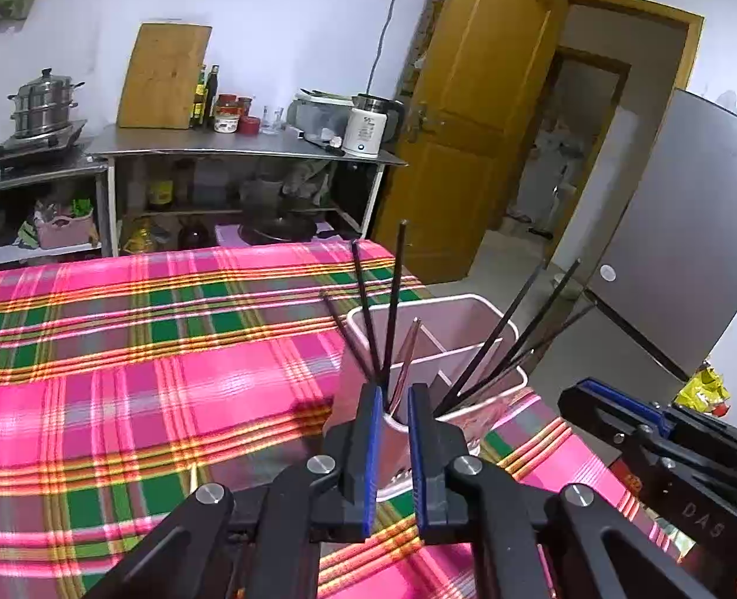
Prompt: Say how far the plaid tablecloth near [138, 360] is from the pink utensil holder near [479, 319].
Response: Approximately 36.5 cm.

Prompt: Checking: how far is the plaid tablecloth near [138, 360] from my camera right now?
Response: Approximately 33.5 cm.

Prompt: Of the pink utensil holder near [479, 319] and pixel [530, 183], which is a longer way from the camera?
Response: Pixel [530, 183].

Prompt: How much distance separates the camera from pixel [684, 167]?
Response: Approximately 69.1 cm.

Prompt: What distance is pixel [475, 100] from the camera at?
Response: Approximately 147.1 cm.

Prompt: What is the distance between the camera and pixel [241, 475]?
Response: Approximately 27.2 cm.

